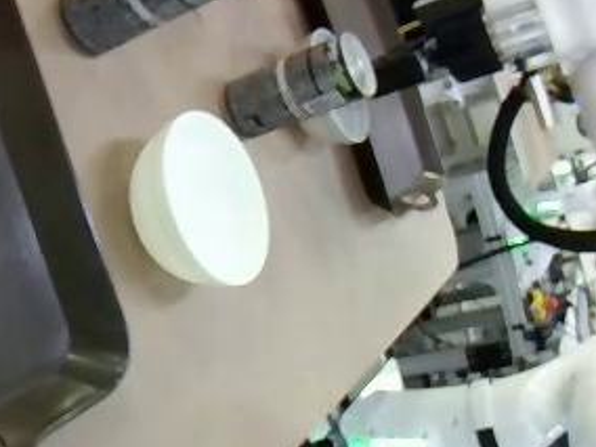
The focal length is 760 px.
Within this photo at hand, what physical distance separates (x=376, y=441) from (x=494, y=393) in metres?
0.174

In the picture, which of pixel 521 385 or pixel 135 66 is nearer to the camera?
pixel 135 66

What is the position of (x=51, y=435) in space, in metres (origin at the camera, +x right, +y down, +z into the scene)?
(-0.125, 0.108, 0.364)

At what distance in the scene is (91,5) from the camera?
0.448 meters

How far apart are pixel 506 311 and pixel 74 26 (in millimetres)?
2103

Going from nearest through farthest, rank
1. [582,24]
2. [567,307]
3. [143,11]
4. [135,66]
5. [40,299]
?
1. [40,299]
2. [143,11]
3. [135,66]
4. [582,24]
5. [567,307]

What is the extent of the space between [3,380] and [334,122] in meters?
0.451

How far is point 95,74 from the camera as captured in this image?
47.6cm

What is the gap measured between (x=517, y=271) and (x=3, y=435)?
2.125 m

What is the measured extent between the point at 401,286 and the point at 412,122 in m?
0.297

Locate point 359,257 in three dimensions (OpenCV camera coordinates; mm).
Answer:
(65, 34, 799)

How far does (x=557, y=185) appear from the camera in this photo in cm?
303.2

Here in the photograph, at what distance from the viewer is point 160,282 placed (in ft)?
1.580

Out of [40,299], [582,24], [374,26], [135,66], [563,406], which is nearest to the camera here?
[40,299]

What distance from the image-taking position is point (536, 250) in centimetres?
243.3

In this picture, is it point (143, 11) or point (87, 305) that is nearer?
point (87, 305)

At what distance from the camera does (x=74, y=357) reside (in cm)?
38.8

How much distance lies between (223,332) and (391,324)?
0.348 meters

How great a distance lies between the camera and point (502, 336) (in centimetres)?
266.7

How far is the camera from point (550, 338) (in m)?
2.514

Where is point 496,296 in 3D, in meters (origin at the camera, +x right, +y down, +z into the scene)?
(0.673, 0.231, 2.512)

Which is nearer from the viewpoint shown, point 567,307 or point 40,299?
point 40,299

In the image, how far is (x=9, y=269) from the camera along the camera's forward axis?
366 mm
